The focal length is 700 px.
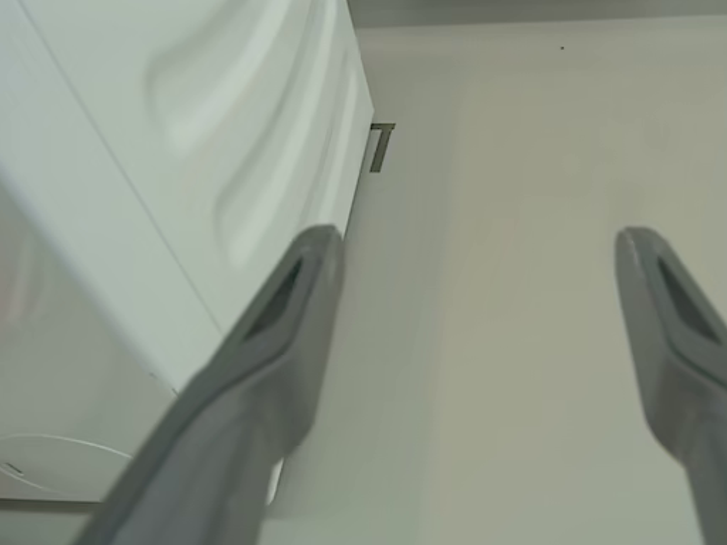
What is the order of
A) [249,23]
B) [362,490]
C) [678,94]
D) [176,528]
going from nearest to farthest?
[176,528], [249,23], [362,490], [678,94]

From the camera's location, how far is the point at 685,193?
26.54 inches

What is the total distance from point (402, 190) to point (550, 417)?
1.015ft

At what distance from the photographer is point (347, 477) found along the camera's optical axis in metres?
0.551

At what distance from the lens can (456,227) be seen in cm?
70.1

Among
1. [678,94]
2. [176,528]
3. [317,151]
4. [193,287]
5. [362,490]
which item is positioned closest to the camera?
[176,528]

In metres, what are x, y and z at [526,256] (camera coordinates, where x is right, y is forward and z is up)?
(0.154, 0.662, 0.017)

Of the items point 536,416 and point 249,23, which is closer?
point 249,23

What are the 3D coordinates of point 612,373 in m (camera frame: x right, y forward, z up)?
(0.203, 0.561, -0.084)

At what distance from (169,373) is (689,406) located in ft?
1.093

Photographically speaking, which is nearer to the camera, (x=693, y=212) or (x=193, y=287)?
(x=193, y=287)

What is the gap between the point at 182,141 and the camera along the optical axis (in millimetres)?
390

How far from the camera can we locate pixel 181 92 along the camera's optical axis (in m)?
0.387

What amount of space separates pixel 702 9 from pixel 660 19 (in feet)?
0.193

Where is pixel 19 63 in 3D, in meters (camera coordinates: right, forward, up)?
(-0.129, 0.272, 0.079)

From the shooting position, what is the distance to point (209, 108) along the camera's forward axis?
42.0cm

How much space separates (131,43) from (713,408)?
12.98 inches

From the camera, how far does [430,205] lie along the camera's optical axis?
730mm

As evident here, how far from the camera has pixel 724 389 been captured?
0.251 feet

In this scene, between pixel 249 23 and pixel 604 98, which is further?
pixel 604 98

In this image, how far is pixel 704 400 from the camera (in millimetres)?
77

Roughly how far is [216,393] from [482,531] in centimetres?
46.5
